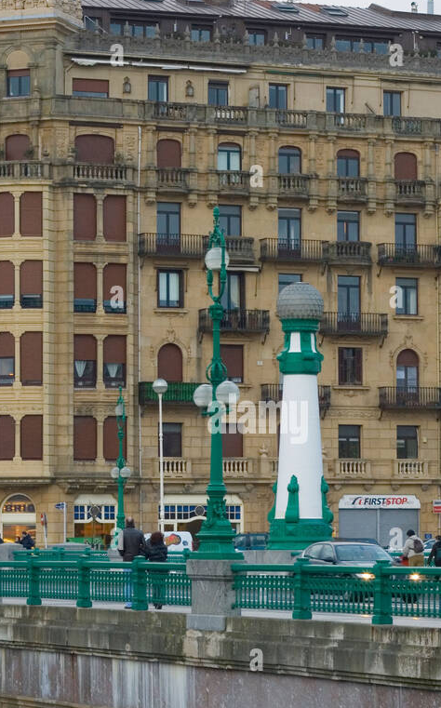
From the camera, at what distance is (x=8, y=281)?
3106 inches

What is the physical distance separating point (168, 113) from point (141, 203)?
3.30 m

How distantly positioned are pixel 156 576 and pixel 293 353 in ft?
30.3

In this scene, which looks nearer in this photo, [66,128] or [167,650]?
[167,650]

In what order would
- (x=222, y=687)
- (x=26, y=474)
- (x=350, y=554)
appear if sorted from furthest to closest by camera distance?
(x=26, y=474), (x=350, y=554), (x=222, y=687)

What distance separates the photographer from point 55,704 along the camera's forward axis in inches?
1090

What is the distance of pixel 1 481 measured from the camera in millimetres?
78264

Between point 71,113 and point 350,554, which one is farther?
point 71,113

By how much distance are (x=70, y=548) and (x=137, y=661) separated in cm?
1791

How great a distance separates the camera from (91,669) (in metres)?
26.8

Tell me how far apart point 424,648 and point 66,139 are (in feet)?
200

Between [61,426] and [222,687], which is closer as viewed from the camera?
[222,687]

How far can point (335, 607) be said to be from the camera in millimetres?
21598

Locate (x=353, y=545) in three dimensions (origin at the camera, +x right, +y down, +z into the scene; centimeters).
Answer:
(192, 277, 3288)

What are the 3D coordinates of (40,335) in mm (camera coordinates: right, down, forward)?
(-6209, -638, 78794)

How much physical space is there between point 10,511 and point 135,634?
178 ft

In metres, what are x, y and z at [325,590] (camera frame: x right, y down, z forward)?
(1.00, 2.25, 21.65)

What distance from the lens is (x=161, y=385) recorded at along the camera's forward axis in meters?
55.4

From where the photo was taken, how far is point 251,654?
73.4 feet

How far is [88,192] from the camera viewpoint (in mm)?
79379

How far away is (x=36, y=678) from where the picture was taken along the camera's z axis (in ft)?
92.9

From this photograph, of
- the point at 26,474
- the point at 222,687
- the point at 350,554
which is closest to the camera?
the point at 222,687

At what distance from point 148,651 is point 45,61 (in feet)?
184
